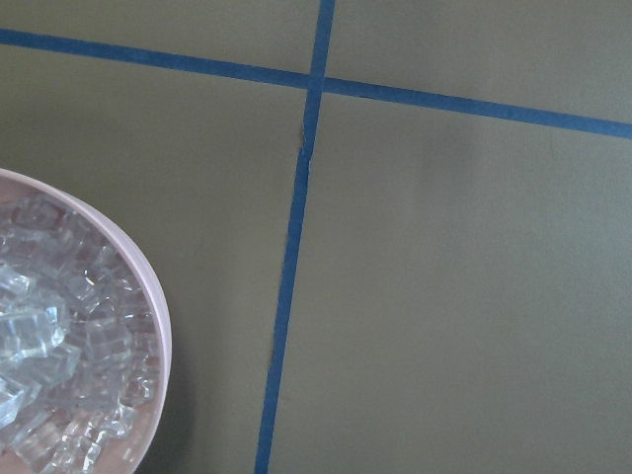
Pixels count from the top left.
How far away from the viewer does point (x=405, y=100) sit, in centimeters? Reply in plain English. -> It's roughly 32.0 cm from the lens.
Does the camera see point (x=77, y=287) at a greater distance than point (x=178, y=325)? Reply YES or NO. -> NO
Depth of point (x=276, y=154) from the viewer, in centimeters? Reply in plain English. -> It's about 32.1 cm away.
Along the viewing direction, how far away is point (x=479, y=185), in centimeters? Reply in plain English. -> About 32.7 cm.
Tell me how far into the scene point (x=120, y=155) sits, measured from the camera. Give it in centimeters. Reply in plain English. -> It's about 31.7 cm away.
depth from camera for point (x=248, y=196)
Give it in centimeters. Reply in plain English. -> About 32.2 cm.
